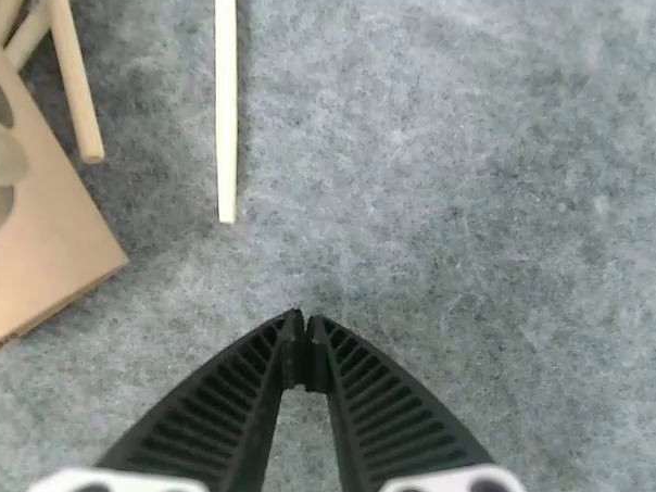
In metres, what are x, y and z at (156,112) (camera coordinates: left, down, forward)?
(0.053, -0.042, 0.156)

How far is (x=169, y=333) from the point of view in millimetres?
148

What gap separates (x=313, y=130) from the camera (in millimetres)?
158

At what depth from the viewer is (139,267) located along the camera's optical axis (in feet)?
0.493

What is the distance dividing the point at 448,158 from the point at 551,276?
5.1cm

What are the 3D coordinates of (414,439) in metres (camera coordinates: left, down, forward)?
(-0.016, 0.036, 0.090)

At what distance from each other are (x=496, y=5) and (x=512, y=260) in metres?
0.086

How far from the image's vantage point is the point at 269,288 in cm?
15.2

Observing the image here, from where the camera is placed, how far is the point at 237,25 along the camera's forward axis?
0.160 metres

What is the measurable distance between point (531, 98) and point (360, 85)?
5.8 centimetres

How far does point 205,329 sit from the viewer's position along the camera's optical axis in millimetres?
149

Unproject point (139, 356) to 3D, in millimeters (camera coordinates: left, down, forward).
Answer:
(56, 33, 147)

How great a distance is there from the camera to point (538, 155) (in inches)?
6.33

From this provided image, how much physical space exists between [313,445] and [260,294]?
0.047 metres

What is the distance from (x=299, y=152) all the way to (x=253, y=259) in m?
0.037

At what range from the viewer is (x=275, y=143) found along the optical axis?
0.514 feet

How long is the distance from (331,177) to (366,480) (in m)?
0.096

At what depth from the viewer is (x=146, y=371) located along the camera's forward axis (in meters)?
0.147
